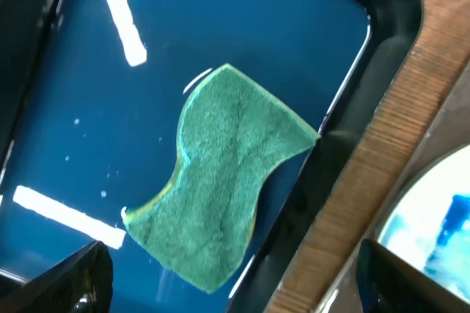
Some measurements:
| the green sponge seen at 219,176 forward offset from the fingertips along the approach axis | 7.9 cm. |
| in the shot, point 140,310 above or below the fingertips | Below. |
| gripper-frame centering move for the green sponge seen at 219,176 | Left: 0.8 cm, down: 2.1 cm. |
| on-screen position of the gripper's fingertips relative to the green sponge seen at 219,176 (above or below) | Below. |
